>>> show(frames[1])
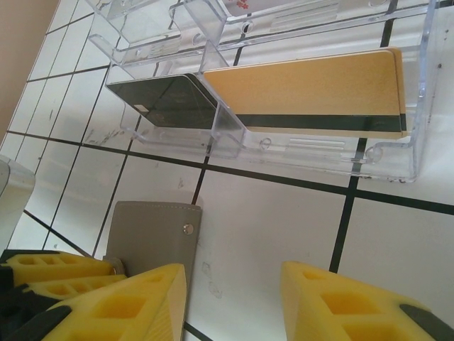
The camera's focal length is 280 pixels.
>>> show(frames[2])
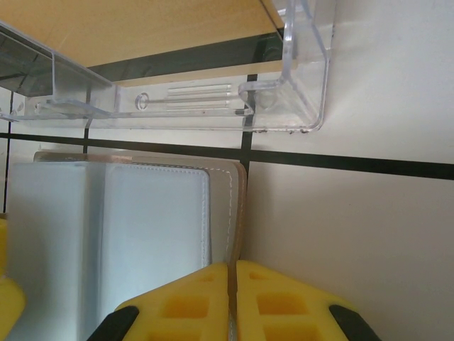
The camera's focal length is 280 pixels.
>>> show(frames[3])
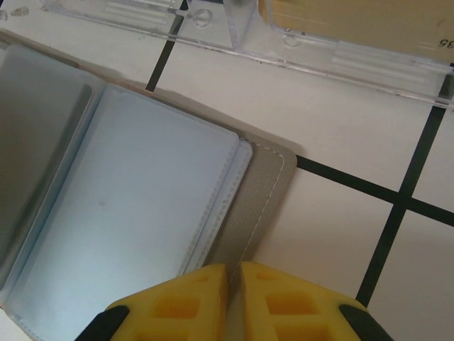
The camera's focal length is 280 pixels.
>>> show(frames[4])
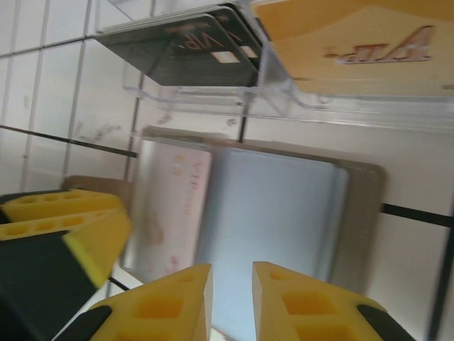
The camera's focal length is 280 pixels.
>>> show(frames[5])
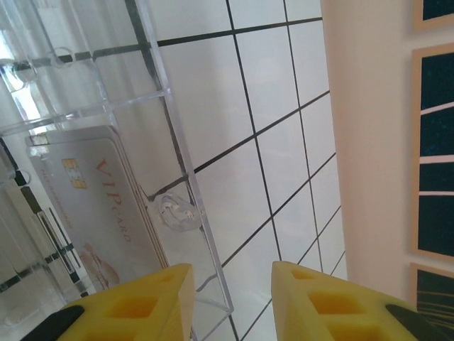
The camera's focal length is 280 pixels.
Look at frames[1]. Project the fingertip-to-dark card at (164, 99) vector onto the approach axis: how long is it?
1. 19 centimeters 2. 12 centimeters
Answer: 2
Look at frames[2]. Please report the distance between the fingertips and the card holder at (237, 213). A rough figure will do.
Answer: 2 centimeters
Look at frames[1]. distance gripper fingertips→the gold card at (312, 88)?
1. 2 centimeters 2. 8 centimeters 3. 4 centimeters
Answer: 2
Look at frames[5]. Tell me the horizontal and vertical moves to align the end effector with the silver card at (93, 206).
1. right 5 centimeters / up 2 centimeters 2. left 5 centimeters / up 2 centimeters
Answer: 2
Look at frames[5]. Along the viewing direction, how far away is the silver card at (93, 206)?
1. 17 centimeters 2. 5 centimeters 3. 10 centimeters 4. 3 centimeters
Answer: 3
